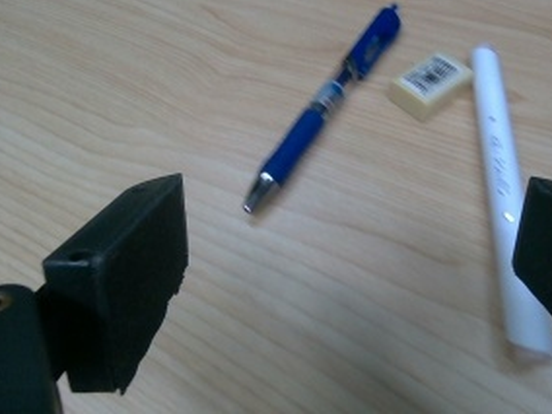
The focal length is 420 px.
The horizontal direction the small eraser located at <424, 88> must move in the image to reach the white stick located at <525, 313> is right.
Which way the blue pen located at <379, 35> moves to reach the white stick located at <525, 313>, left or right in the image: right.
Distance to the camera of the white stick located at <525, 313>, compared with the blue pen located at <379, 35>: closer.
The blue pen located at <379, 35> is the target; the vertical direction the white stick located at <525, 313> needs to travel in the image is up.
